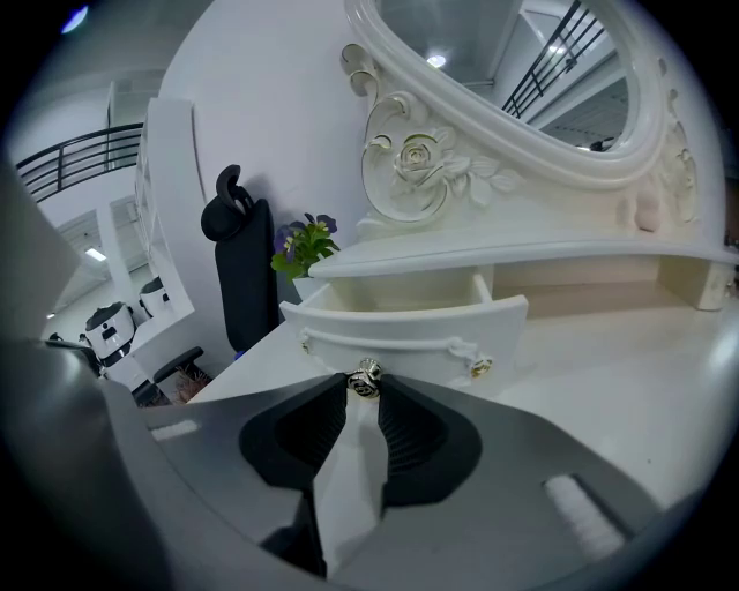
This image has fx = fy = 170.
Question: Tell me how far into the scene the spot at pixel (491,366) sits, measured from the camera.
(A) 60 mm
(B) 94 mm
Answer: B

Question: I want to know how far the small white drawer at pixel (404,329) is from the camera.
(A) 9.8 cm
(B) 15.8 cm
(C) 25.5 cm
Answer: A

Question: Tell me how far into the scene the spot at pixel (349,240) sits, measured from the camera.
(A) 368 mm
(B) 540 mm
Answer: A

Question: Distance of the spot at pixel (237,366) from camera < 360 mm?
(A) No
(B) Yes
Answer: B

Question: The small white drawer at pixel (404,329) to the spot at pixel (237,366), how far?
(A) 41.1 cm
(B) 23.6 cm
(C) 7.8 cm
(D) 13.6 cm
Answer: B

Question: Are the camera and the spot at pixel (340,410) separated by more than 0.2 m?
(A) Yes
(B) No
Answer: B

